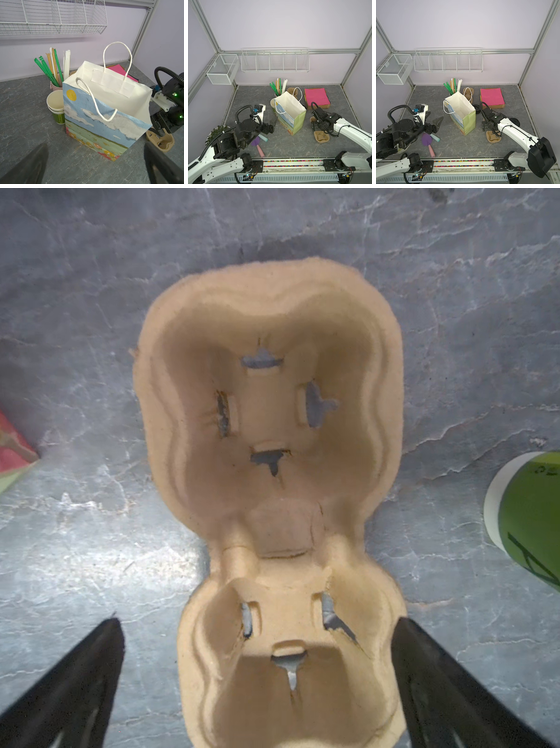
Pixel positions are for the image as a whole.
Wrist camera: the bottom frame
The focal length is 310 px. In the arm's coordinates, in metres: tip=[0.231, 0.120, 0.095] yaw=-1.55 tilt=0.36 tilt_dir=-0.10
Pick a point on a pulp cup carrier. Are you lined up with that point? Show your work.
Pulp cup carrier: at (269, 459)
Going straight down, the gripper lands at: (248, 571)
Gap right in the image ≈ 0.013 m
Gap up in the image ≈ 0.041 m
Image right, in the arm's axes = (cos(yaw), sin(yaw)) = (cos(-1.55), sin(-1.55)) = (0.021, -1.000)
Image up, in the arm's axes = (-sin(yaw), cos(yaw)) = (1.000, 0.021)
Move = gap right × image right + gap up × image up = 0.013 × (0.021, -1.000) + 0.041 × (1.000, 0.021) = (0.041, -0.012) m
New position = tip + move = (0.231, 0.120) + (0.041, -0.012) = (0.272, 0.108) m
Length of the move = √(0.041² + (-0.012)²) = 0.043 m
Lined up (within 0.02 m)? 0.043 ≥ 0.02, so no
